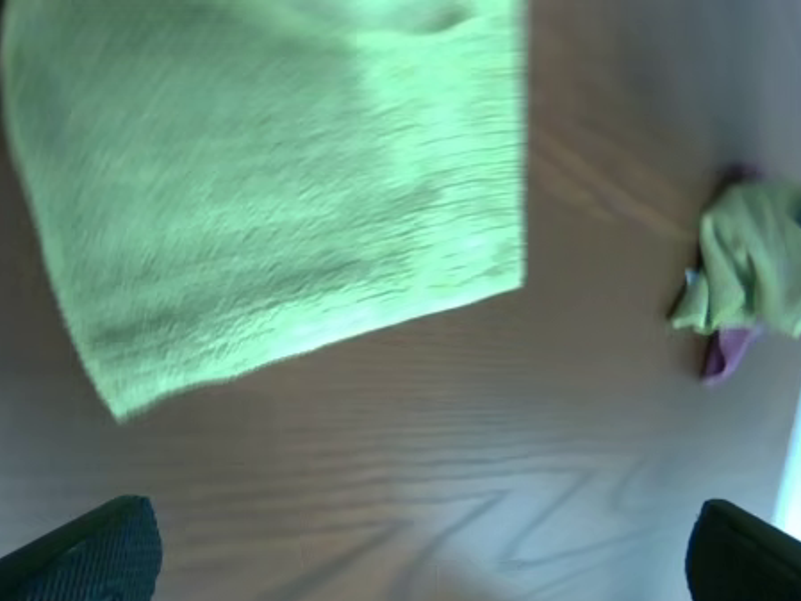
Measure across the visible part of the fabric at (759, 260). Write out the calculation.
Actual span: about 12.8 cm
Opposite edges: (758, 324), (761, 182)
Apparent span = sqrt((761 - 758)^2 + (324 - 182)^2) = 142 px
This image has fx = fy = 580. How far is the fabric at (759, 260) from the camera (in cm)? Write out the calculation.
Distance from the camera = focal length * actual span / apparent span = 580 * 12.8 / 142 = 52.3 cm
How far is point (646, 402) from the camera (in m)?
0.493
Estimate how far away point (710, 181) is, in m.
0.507
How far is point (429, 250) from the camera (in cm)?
26.7
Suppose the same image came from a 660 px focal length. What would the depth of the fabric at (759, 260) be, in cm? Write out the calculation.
Distance from the camera = focal length * actual span / apparent span = 660 * 12.8 / 142 = 59.5 cm
